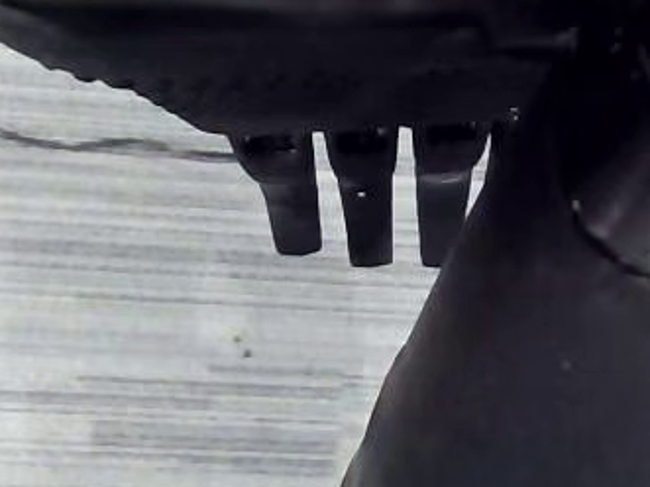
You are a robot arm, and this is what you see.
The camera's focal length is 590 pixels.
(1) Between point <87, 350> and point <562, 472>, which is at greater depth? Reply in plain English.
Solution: It would be point <87, 350>.
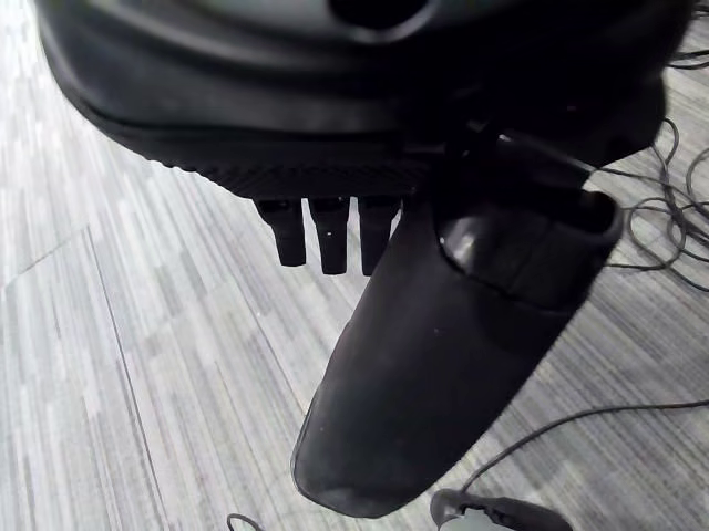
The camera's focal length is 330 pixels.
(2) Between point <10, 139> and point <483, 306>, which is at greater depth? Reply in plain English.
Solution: It would be point <10, 139>.
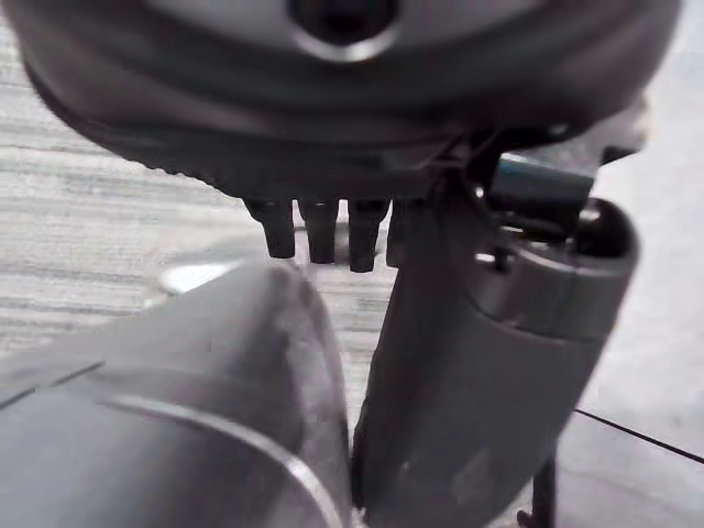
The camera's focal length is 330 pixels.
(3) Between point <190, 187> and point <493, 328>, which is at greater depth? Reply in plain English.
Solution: It would be point <190, 187>.
